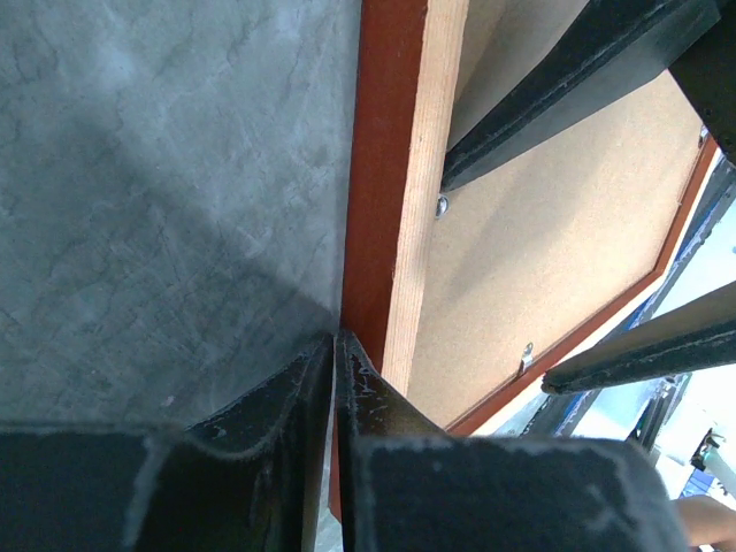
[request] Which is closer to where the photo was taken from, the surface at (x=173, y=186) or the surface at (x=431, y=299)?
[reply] It looks like the surface at (x=173, y=186) is nearer.
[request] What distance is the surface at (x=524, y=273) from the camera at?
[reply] Estimated at 21.9 cm.
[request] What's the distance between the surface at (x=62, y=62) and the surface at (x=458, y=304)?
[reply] approx 14.4 cm
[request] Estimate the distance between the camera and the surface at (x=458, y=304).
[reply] I'd estimate 18.6 cm.
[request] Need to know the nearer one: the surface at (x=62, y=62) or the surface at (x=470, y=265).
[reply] the surface at (x=62, y=62)
